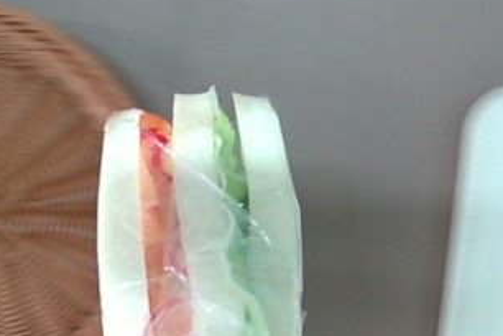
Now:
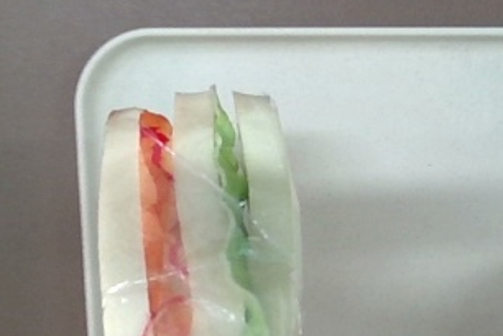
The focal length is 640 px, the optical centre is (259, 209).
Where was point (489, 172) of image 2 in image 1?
out of view
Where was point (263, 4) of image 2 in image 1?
out of view
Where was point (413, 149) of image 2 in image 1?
out of view
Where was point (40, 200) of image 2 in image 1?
[425, 184]
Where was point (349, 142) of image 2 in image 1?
out of view
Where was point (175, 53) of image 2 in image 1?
out of view
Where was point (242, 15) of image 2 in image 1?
out of view
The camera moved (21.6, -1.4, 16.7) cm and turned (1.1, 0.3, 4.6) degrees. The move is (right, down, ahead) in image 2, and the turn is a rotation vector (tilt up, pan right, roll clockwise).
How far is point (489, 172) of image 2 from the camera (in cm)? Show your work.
Same point in image 1: out of view, so can't triangulate
Depth by eye: about 28.9 cm
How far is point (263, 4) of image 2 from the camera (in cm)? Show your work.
Same point in image 1: out of view, so can't triangulate
Depth by eye: about 27.9 cm
